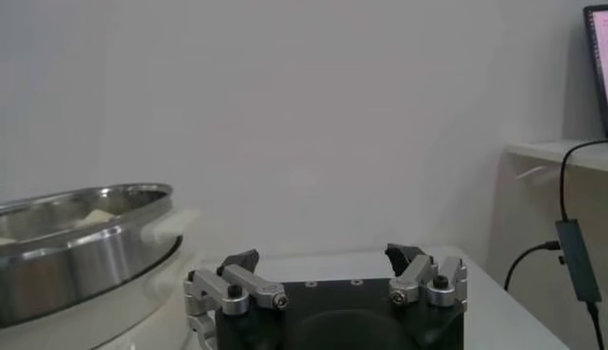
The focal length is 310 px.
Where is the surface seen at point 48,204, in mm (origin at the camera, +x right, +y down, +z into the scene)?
(-421, 39, 506)

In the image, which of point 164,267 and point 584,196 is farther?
point 584,196

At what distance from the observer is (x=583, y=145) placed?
1.786ft

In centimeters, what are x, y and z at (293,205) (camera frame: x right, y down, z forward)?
(-3.0, 5.6, 70.7)

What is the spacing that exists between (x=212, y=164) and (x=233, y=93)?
15.7 cm

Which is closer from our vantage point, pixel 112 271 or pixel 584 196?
pixel 112 271

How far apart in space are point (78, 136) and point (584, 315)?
3.929 feet

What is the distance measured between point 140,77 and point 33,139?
266 millimetres

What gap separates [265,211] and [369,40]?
1.394ft

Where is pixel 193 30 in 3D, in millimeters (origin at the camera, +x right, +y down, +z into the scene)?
(-228, -301, 627)

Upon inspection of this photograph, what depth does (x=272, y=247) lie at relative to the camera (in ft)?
2.385

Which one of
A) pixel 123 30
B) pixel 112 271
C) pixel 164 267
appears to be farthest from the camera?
pixel 123 30

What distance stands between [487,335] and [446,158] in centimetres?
37.8

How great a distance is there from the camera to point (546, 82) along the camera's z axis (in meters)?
0.664

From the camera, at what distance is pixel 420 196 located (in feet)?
2.325

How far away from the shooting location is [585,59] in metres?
0.658

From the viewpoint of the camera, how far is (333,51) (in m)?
0.642

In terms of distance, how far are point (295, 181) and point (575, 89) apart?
63.5 centimetres

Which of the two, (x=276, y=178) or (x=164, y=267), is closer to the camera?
(x=164, y=267)

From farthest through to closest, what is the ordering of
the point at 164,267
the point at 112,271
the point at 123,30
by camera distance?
the point at 123,30
the point at 164,267
the point at 112,271

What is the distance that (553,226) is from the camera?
0.726 m

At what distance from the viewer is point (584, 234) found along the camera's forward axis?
26.51 inches

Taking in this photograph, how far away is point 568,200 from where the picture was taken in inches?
26.89
